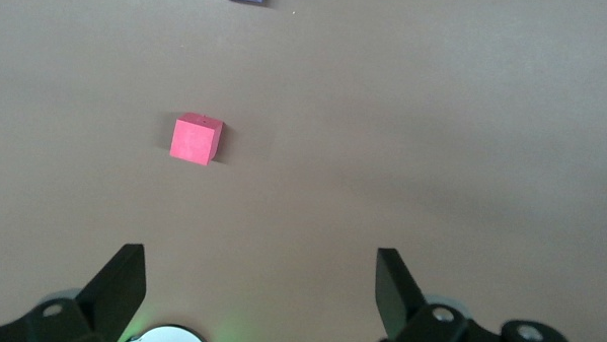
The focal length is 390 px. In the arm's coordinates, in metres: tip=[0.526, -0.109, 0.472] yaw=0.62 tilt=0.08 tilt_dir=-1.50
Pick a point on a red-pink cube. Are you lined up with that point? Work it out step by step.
Red-pink cube: at (196, 137)
Where the gripper would land: (292, 113)
Error right in the image ~ -0.143 m
Error up in the image ~ -0.027 m
Image right, in the arm's axes = (cos(yaw), sin(yaw)) = (cos(0.62), sin(0.62)) = (0.814, 0.581)
Image up, in the arm's axes = (-sin(yaw), cos(yaw)) = (-0.581, 0.814)
Move = error right * image right + error up * image up = -0.143 * (0.814, 0.581) + (-0.027) * (-0.581, 0.814) = (-0.101, -0.105) m
Target = tip + move = (0.526, -0.109) + (-0.101, -0.105) = (0.425, -0.214) m
Distance to move = sqrt((-0.101)**2 + (-0.105)**2) = 0.146 m
Lined up (within 0.02 m)? 0.146 >= 0.02, so no
